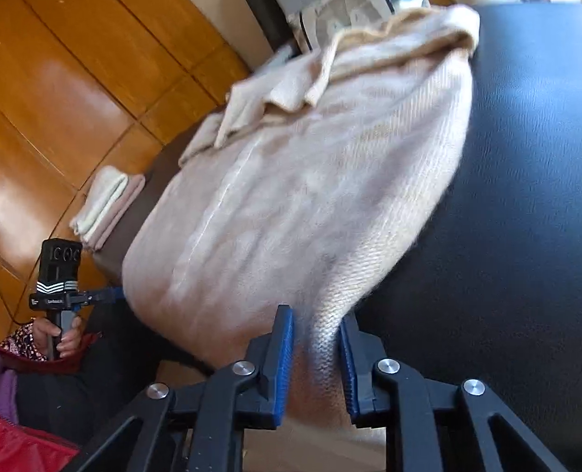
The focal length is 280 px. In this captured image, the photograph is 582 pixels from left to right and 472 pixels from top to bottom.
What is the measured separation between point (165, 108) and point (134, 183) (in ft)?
1.96

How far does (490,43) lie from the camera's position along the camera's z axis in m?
0.18

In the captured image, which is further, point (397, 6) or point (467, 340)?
point (397, 6)

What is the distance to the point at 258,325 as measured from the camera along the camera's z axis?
13.0 centimetres

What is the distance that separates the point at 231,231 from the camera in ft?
0.62

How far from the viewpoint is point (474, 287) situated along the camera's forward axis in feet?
0.32

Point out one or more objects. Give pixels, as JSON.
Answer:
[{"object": "dark padded seat", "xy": [567, 163]}]

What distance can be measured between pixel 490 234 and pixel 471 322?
0.04 metres

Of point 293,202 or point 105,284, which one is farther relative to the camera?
point 105,284

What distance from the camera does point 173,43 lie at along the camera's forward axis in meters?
1.10

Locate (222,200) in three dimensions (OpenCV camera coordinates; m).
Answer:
(-0.056, -0.028, 0.224)

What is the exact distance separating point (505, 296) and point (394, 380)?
0.210 feet

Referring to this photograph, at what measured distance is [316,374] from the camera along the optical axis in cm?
9.6

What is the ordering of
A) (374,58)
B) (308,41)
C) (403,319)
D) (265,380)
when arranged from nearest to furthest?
(265,380) → (403,319) → (374,58) → (308,41)

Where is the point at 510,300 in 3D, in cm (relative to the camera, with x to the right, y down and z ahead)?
(8.6, 2.5, 8.5)

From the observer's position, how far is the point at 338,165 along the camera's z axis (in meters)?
0.16

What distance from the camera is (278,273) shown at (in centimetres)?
13.6

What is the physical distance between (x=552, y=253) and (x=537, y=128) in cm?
8.7
